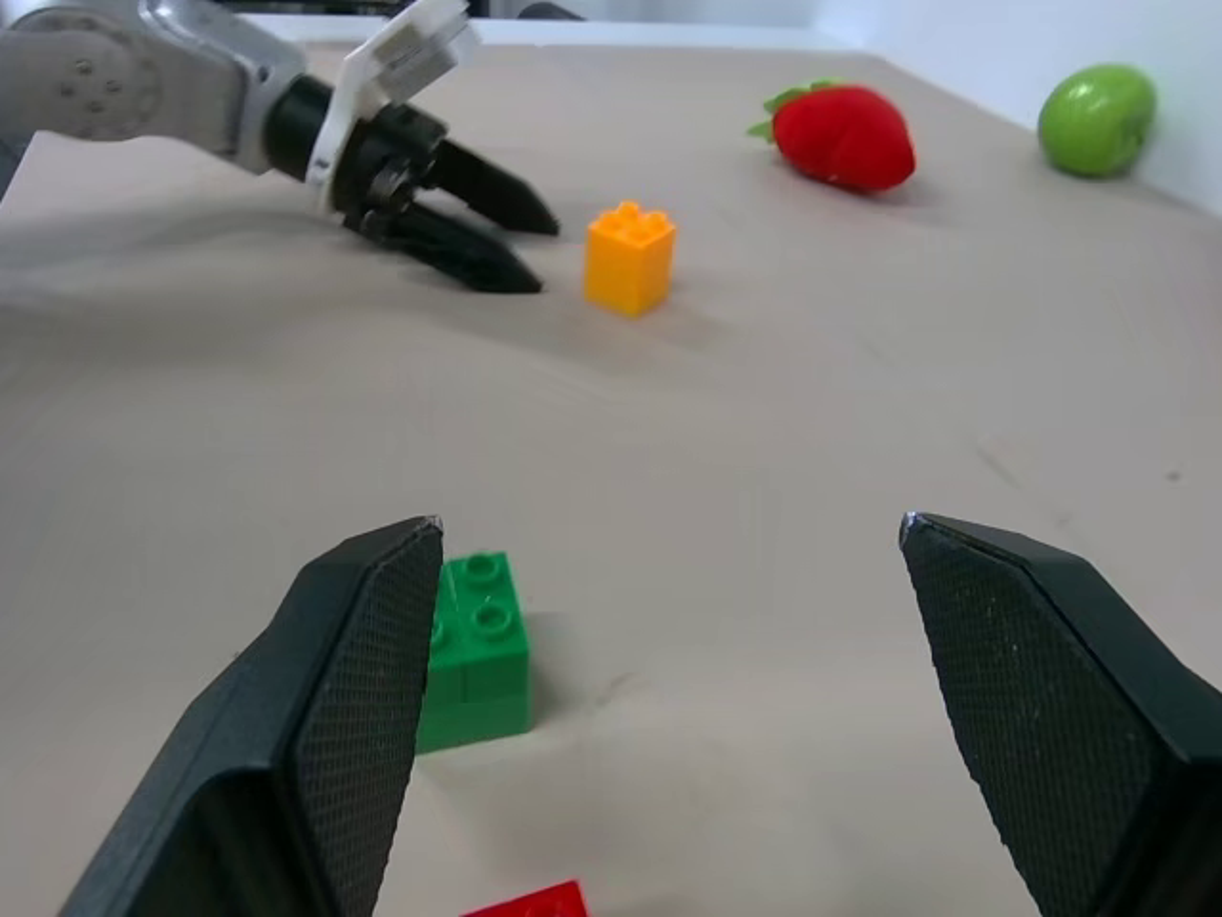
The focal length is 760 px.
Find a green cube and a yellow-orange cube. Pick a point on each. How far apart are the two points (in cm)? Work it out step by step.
Green cube: at (478, 698), depth: about 17.6 cm
Yellow-orange cube: at (631, 249), depth: about 33.7 cm
Difference in the image plane: about 15.5 cm
Depth difference = 33.7 - 17.6 = 16.1 cm
Straight-line distance = sqrt(difference in the image plane^2 + depth difference^2) = sqrt(15.5^2 + 16.1^2) = 22.3 cm
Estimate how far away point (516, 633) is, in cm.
17.2
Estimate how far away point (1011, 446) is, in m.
0.311
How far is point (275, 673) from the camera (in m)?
0.065
